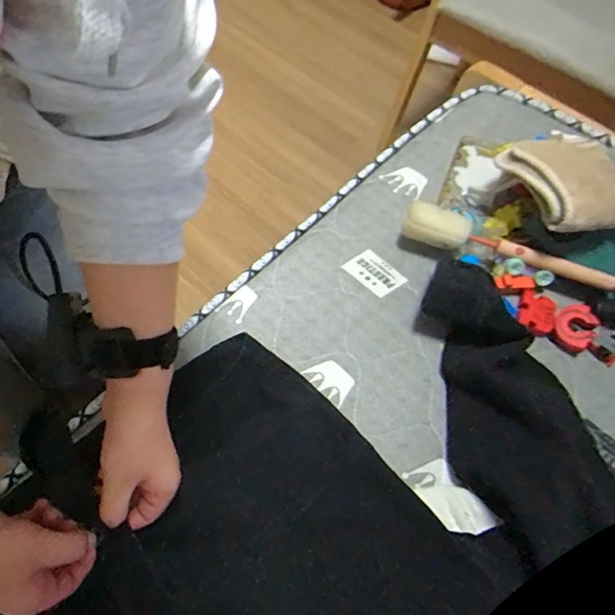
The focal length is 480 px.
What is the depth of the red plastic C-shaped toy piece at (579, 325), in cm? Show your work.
Edges: (576, 303), (576, 353)
Physical span ~ 6.0 cm
Apparent span = 353 - 303 = 50 px
Depth = focal length * physical span / apparent span = 480 * 6.0 / 50 = 57.6 cm
